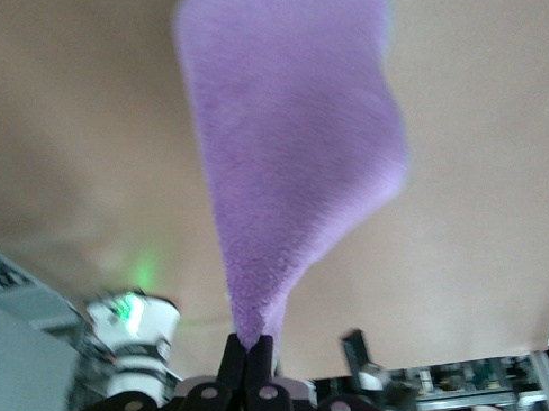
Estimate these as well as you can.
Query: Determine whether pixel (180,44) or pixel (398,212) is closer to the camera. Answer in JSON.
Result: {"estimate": "pixel (180,44)"}
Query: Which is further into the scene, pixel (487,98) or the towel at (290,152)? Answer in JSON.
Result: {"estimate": "pixel (487,98)"}
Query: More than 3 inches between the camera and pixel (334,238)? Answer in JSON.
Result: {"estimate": true}
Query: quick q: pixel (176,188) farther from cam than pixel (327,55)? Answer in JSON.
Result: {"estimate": true}
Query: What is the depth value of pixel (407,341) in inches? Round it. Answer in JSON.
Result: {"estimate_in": 50}
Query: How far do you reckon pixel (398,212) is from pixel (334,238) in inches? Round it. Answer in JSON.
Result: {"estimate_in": 26}
